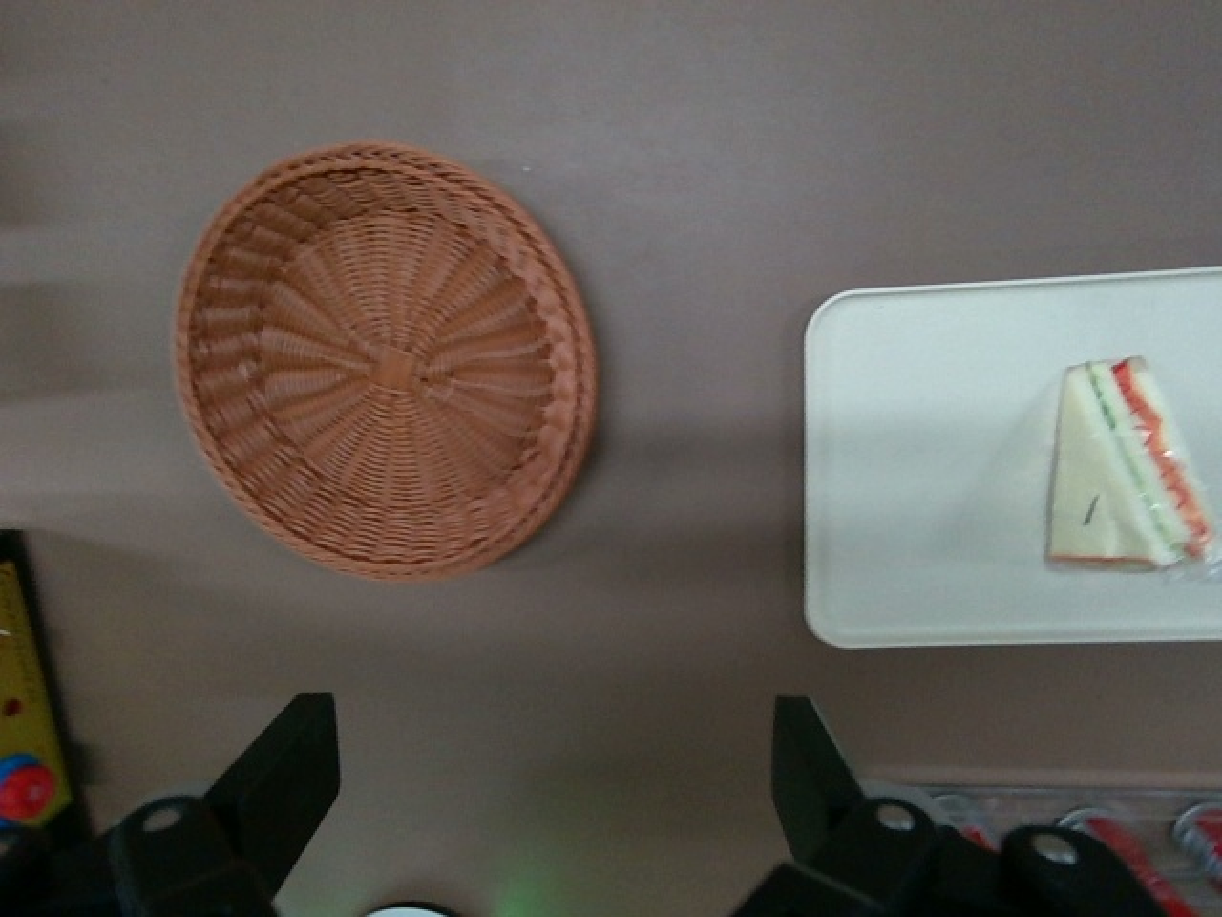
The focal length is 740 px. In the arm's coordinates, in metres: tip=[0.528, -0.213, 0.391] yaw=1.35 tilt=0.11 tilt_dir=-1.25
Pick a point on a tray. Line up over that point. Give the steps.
Tray: at (930, 381)
Spot straight below the gripper: (648, 420)
Error right in the picture ≈ 0.197 m
Error up in the picture ≈ 0.029 m
Picture right, in the arm's axes = (cos(yaw), sin(yaw)) = (cos(1.35), sin(1.35)) = (0.219, 0.976)
Picture up, in the arm's axes = (-sin(yaw), cos(yaw)) = (-0.976, 0.219)
Move = error right × picture right + error up × picture up = 0.197 × (0.219, 0.976) + 0.029 × (-0.976, 0.219) = (0.015, 0.199) m
Target = tip + move = (0.528, -0.213) + (0.015, 0.199) = (0.543, -0.014) m
Distance to move = √(0.015² + 0.199²) = 0.200 m
Already lined up (within 0.02 m)? 0.200 ≥ 0.02, so no
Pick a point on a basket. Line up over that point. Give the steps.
Basket: at (384, 348)
Spot straight below the gripper: (648, 420)
Error right in the picture ≈ -0.188 m
Error up in the picture ≈ 0.054 m
Picture right, in the arm's axes = (cos(yaw), sin(yaw)) = (cos(1.35), sin(1.35)) = (0.219, 0.976)
Picture up, in the arm's axes = (-sin(yaw), cos(yaw)) = (-0.976, 0.219)
Move = error right × picture right + error up × picture up = -0.188 × (0.219, 0.976) + 0.054 × (-0.976, 0.219) = (-0.094, -0.172) m
Target = tip + move = (0.528, -0.213) + (-0.094, -0.172) = (0.434, -0.385) m
Distance to move = √((-0.094)² + (-0.172)²) = 0.196 m
Already lined up (within 0.02 m)? 0.196 ≥ 0.02, so no
